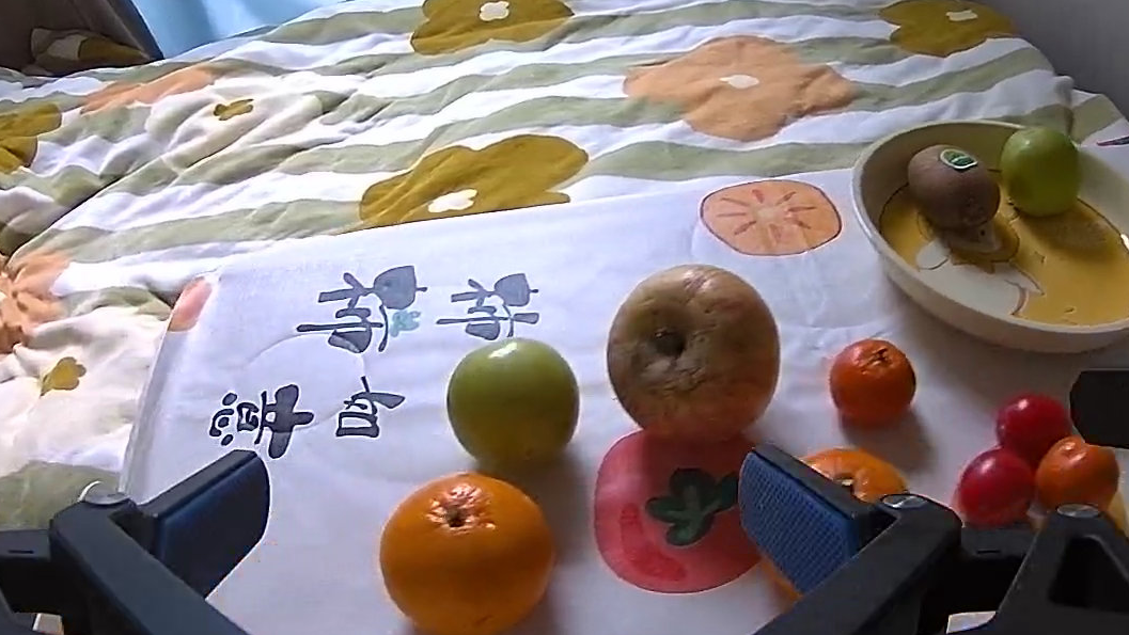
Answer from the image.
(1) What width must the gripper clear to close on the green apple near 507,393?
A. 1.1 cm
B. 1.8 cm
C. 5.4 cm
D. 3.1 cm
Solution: C
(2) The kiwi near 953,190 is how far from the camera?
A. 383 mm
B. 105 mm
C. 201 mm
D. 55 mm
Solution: A
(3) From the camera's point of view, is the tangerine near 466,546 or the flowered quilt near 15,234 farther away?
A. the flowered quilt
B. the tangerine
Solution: A
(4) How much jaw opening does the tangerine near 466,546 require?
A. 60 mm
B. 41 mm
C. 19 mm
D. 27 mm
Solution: A
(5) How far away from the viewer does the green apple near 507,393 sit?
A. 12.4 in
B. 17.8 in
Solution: A
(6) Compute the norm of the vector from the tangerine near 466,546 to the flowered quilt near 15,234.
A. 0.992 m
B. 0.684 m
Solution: A
